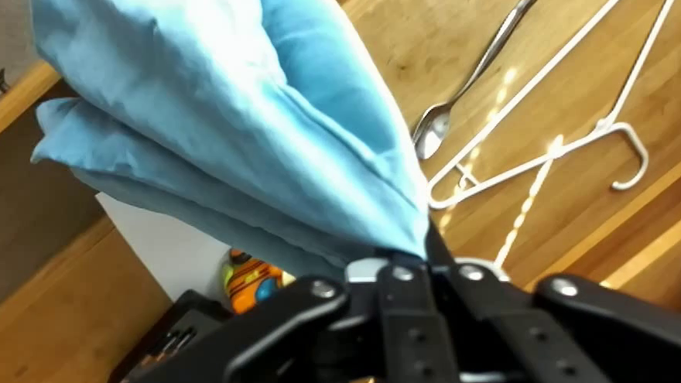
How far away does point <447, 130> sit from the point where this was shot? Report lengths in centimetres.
Roughly 66.8 centimetres.

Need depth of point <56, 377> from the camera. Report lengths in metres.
It's roughly 0.639 metres from the lens.

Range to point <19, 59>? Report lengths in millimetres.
The depth is 1161 millimetres.

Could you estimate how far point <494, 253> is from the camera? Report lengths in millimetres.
I'd estimate 796 millimetres.

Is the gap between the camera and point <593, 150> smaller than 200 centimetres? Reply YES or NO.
YES

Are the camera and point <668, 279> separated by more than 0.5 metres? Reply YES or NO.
YES

